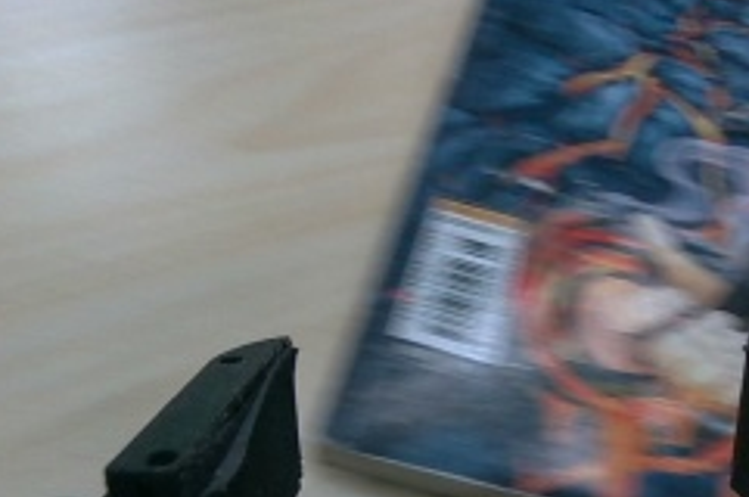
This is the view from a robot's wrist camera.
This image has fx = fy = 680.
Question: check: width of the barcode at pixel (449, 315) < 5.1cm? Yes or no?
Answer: Yes

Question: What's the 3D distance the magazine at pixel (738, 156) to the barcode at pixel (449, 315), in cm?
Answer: 10.3cm

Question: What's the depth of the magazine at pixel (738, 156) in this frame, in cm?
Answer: 19.0cm

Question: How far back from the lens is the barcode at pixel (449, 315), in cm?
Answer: 14.6cm

